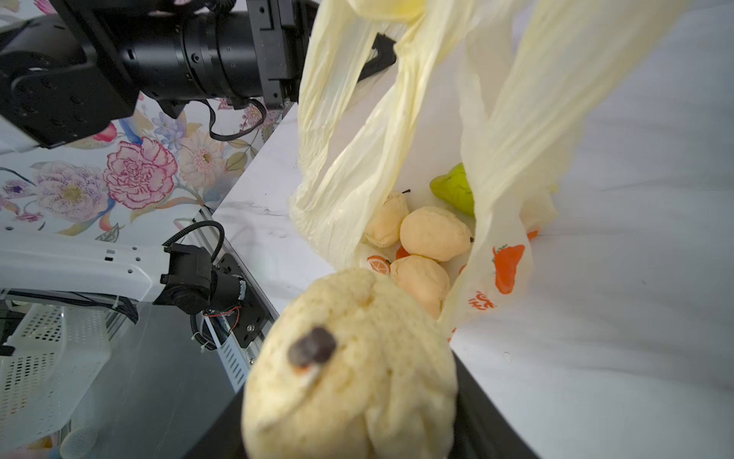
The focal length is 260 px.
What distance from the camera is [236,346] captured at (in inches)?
17.92

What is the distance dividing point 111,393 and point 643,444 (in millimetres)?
888

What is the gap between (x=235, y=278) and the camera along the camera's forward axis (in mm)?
490

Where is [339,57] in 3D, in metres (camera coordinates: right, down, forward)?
(-0.009, -0.069, 0.117)

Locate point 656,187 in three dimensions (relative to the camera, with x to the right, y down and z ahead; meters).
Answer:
(0.318, -0.032, 0.273)

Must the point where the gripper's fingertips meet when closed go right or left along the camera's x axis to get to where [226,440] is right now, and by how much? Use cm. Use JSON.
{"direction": "left", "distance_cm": 2.9}

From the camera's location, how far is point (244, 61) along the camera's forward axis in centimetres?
18.1

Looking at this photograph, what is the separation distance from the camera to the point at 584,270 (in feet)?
0.900

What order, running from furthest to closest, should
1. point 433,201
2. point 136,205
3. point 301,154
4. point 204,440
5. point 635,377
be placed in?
1. point 136,205
2. point 433,201
3. point 635,377
4. point 301,154
5. point 204,440

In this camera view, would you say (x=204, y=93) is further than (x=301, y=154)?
Yes

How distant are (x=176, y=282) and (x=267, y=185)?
285mm

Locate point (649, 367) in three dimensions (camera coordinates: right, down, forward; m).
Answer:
(0.259, 0.122, 0.228)

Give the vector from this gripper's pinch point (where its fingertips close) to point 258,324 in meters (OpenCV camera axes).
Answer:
(-0.176, 0.119, 0.353)

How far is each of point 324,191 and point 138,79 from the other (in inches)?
6.54

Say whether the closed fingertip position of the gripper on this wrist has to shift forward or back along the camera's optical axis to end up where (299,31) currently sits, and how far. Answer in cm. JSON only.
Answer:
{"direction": "forward", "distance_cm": 7.8}

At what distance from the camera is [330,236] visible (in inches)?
6.46

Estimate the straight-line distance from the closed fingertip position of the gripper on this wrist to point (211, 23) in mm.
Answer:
221

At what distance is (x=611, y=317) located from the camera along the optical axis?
25.1 centimetres

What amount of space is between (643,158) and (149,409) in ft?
2.827

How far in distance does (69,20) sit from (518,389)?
44.8cm

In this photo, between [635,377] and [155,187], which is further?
[155,187]

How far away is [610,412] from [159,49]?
455mm

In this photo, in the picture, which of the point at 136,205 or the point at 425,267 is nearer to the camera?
the point at 425,267

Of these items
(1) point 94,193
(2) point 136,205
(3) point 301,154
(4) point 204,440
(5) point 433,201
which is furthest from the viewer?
(2) point 136,205

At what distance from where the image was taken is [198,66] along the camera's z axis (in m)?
0.183

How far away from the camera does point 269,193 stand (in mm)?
584

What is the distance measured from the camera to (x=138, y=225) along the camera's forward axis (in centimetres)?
63.1
